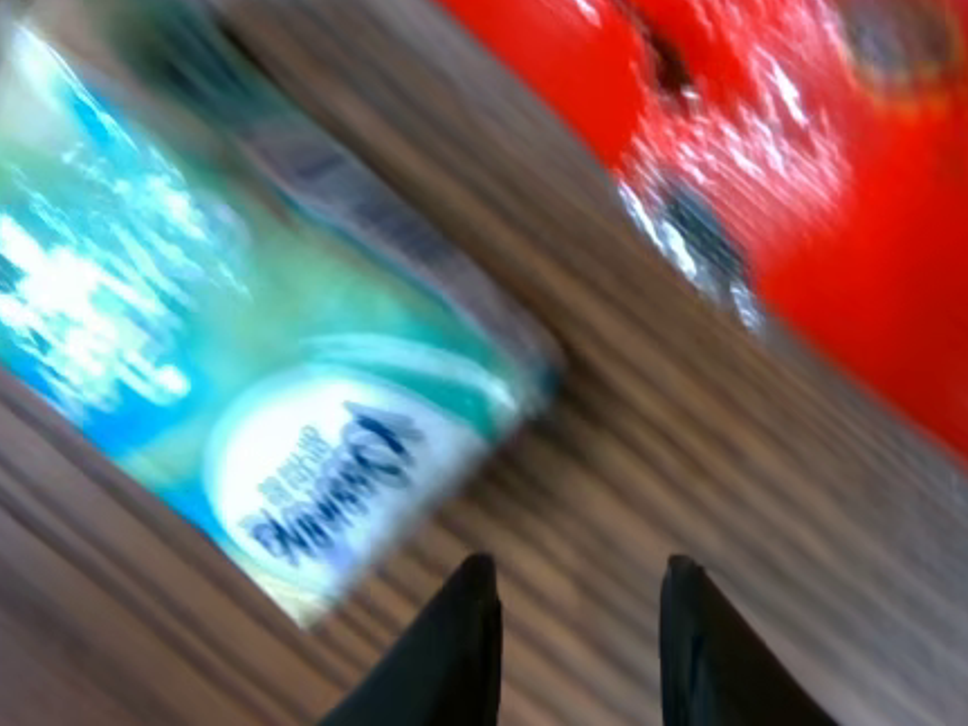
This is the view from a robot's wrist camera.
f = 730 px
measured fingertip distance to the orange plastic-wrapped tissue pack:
6.9 cm
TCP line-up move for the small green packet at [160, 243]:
left by 4.6 cm, up by 4.6 cm
